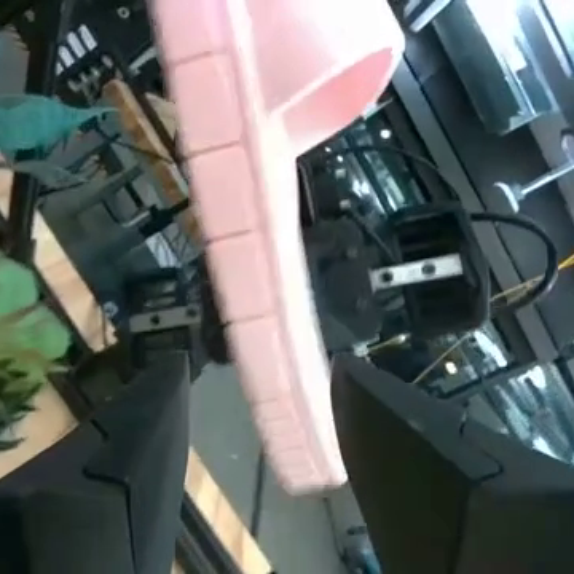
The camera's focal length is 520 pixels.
How far does the hand need to go straight ahead to be even with the pink slide?
(A) 50 mm
(B) 72 mm
(C) 35 mm
Answer: A
Please state the horizontal and vertical adjustment that aligns the gripper's axis with the pink slide.
(A) right: 4 mm and up: 62 mm
(B) right: 4 mm and down: 62 mm
Answer: A
